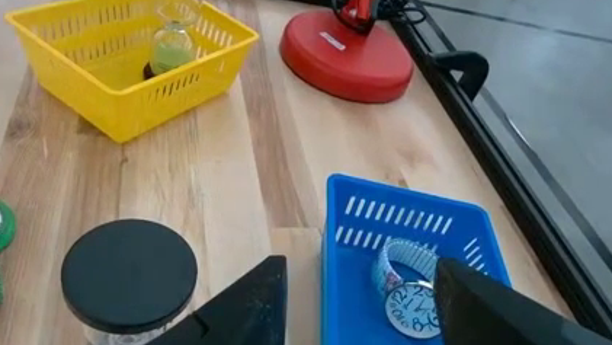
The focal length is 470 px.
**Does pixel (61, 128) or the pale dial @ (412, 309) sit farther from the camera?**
pixel (61, 128)

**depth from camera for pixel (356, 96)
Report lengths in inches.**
around 18.7in

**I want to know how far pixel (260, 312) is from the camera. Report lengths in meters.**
around 0.076m

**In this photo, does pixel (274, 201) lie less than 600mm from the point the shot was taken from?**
yes

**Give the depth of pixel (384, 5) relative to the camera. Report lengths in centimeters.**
around 59.6cm

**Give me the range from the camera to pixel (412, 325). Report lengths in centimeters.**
around 28.6cm

